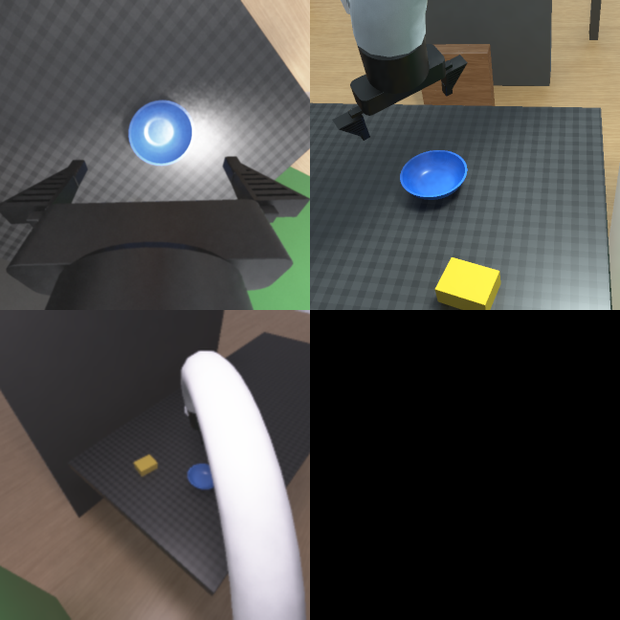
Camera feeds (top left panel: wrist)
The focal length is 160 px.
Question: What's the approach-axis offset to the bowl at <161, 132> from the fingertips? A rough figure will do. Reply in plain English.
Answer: In the gripper's forward direction, the gap from the tips to the bowl at <161, 132> measures 5 in.

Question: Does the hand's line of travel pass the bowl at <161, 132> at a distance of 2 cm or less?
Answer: no

